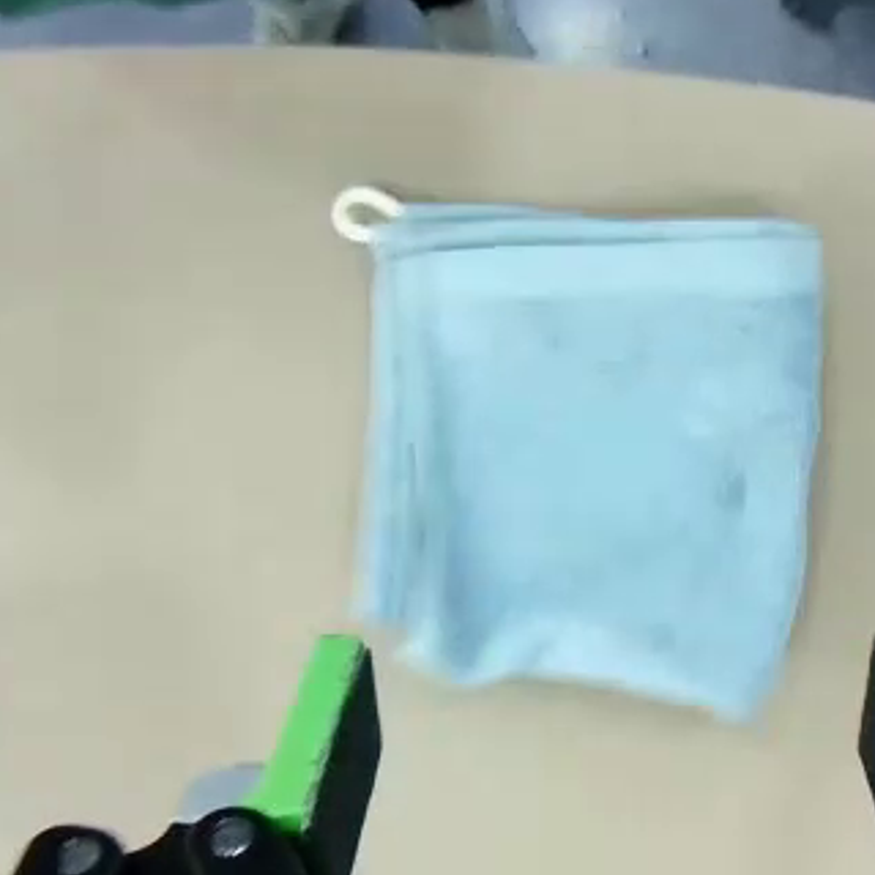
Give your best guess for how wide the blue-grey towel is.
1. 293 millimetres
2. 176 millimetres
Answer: 2
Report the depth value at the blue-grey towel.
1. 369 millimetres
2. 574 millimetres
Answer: 1
